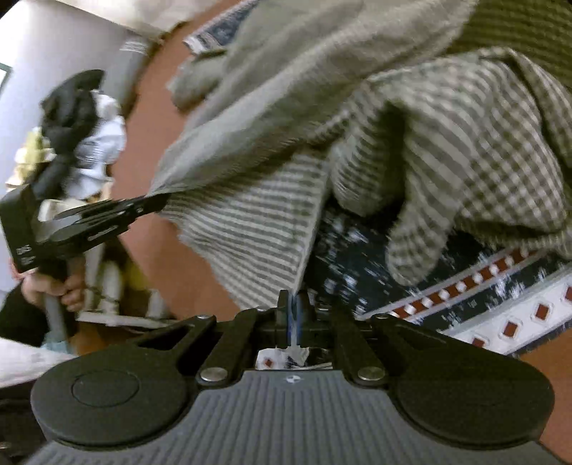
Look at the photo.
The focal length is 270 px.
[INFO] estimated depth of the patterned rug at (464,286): 5.0 in
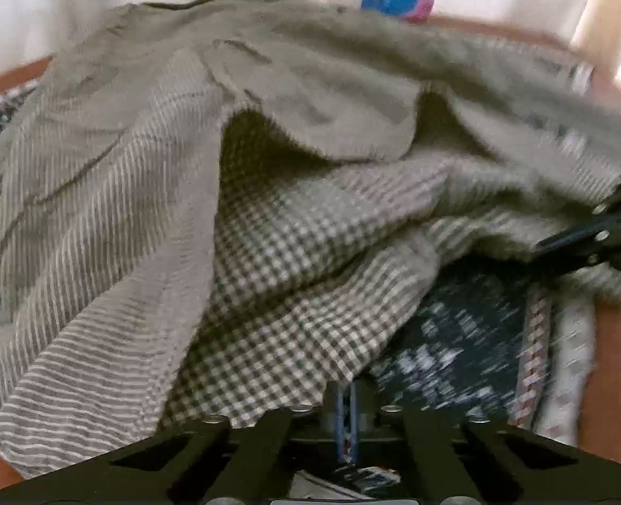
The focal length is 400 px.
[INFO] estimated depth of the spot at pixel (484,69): 13.2 in
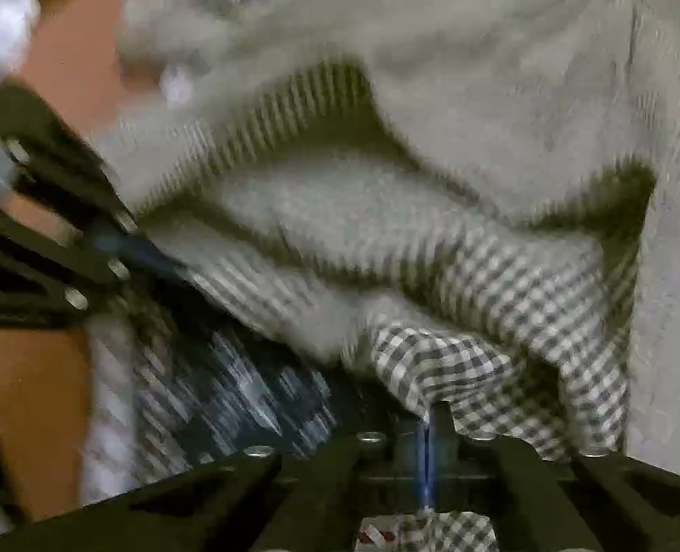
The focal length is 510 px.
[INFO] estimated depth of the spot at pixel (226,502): 2.9 in
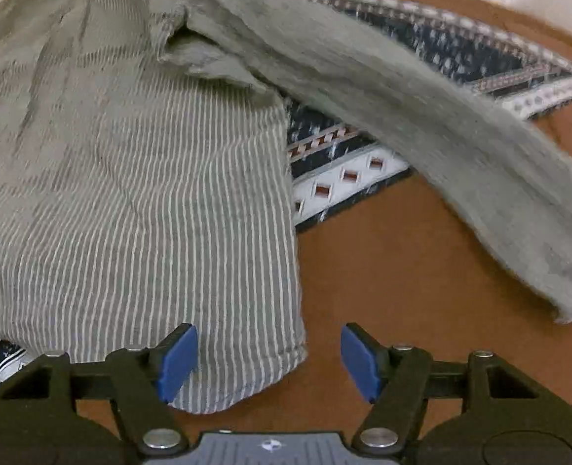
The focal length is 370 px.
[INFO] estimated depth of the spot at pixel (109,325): 6.5 in
